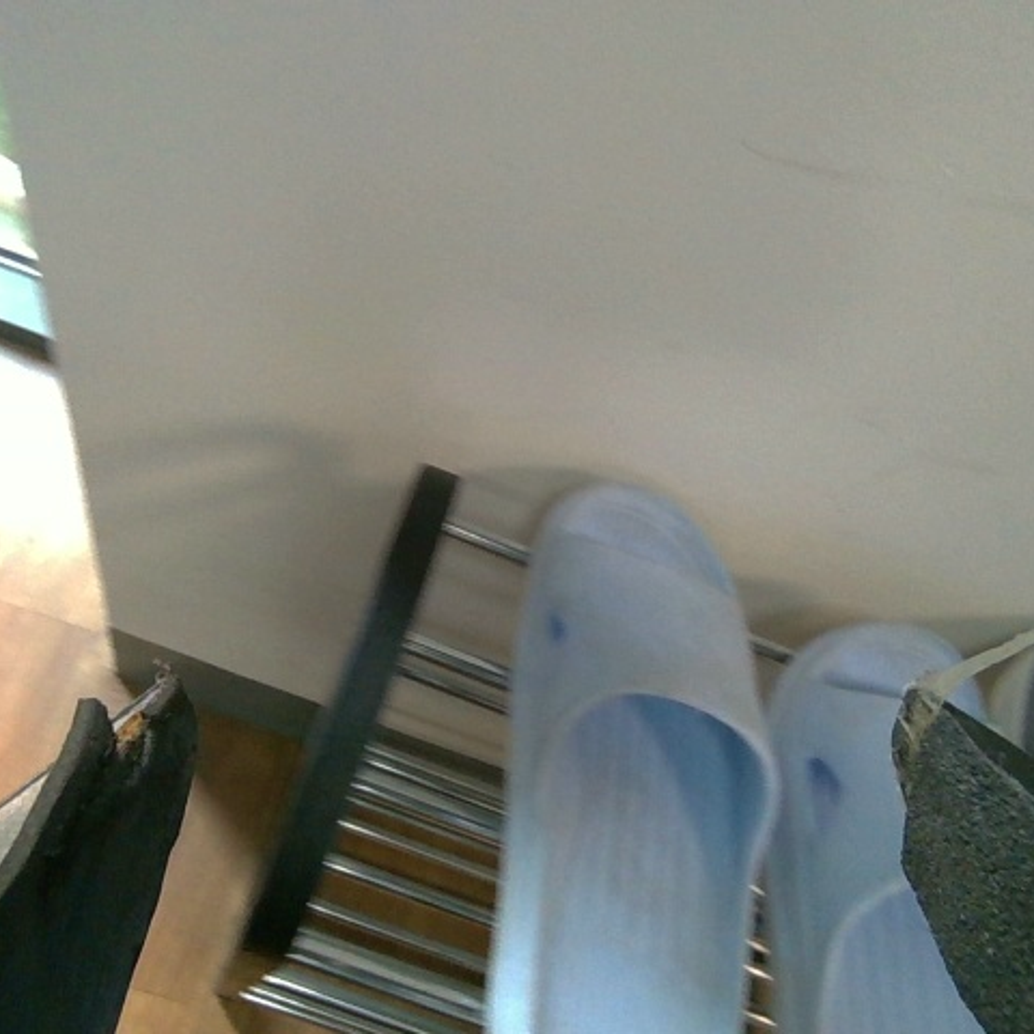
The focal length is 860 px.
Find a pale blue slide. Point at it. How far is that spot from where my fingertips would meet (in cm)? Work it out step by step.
Where the fingertips would meet: pixel (535, 709), depth: about 10.2 cm
Pale blue slide: pixel (640, 791), depth: about 31.0 cm
Forward = object depth - fingertip depth = 31.0 - 10.2 = 20.8 cm
Right of the fingertips: about 5.7 cm
Down from the fingertips: about 7.4 cm
Distance = sqrt(forward^2 + right^2 + down^2) = sqrt(20.8^2 + 5.7^2 + 7.4^2) = 22.8 cm
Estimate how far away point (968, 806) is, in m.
0.085
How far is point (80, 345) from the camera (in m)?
0.412
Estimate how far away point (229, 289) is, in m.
0.360
